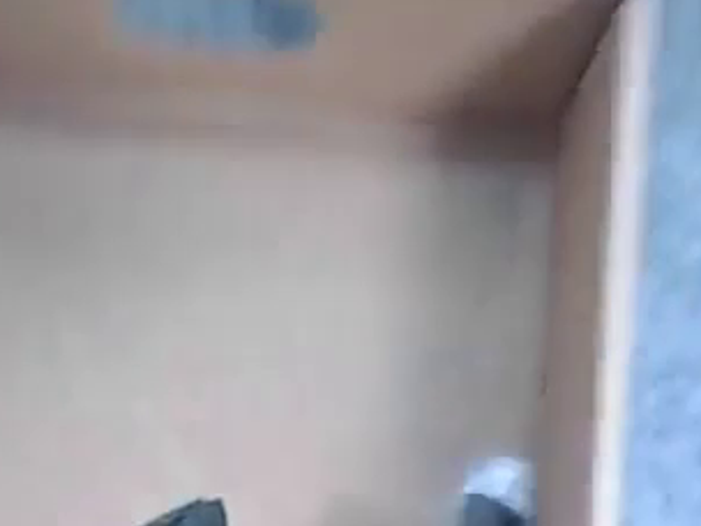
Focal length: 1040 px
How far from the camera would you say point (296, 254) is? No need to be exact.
about 10 in
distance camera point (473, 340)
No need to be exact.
about 10 in
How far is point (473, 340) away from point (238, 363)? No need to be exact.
about 2 in
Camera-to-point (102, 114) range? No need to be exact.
about 11 in
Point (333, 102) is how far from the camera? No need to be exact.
about 11 in
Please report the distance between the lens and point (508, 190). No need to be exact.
about 10 in
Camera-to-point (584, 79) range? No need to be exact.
about 9 in
